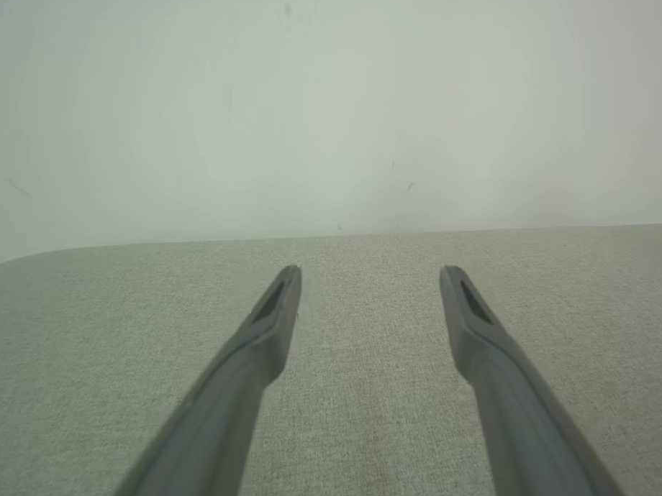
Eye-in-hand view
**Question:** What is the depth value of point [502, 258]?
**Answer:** 35.5 cm.

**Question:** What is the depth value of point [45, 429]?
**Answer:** 21.0 cm.

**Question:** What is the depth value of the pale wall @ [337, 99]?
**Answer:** 49.4 cm.

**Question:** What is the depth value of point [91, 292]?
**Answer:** 32.5 cm.

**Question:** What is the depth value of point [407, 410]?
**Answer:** 20.5 cm.

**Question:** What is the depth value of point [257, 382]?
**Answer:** 7.9 cm.

